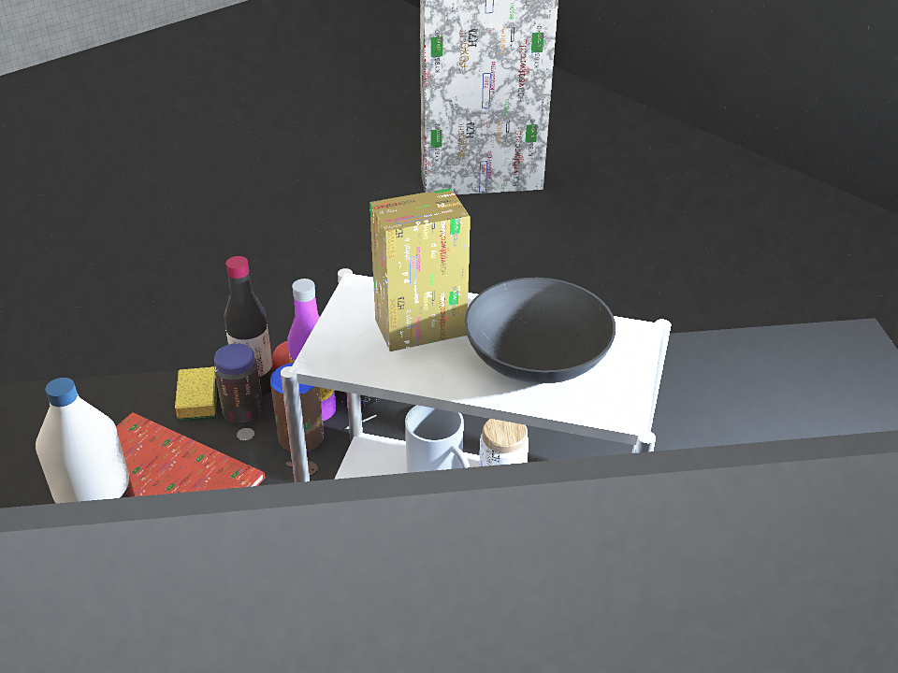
Which one is deeper in the image, the box at (420,267) or pixel (544,610)?
=> box at (420,267)
Which lies at a shorter distance from the camera: pixel (89,494) or the bottle at (248,319)?
=> pixel (89,494)
What is the range offset of the jar at (238,382) behind the bowl at (540,329), in centimeters?
=> 24.7
Of pixel (163,435) and pixel (750,530), which one is farther from the camera?
=> pixel (163,435)
Guess how far pixel (682,647) is from the lens. Measure in centimeters.
=> 80.6
In this image, which is closer: pixel (108,564) or pixel (156,481)?
=> pixel (108,564)
